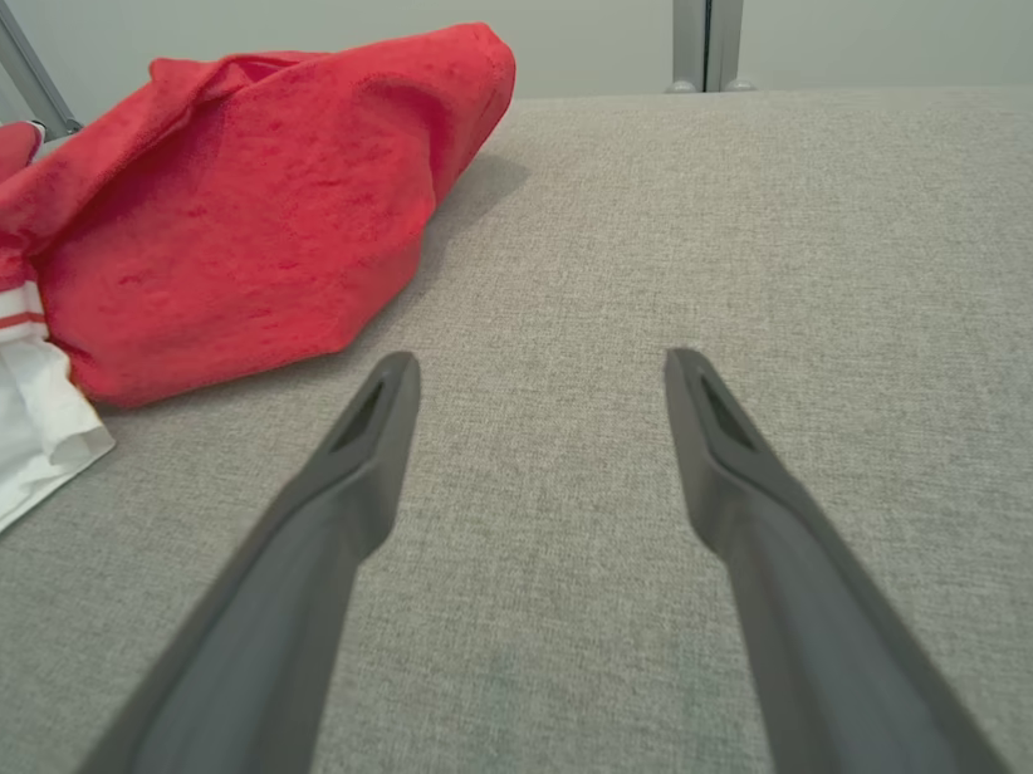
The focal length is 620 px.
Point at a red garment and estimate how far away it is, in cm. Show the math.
Location: (209, 229)
Endpoints: (80, 134), (153, 400)
Size in the image = sqrt((153 - 80)**2 + (400 - 134)**2) = 276 px
Physical size ~ 9.6 cm
Depth = focal length * physical size / size in the image = 620 * 9.6 / 276 = 21.6 cm
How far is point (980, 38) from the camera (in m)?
0.625
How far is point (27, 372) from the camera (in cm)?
22.3
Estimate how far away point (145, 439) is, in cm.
23.0
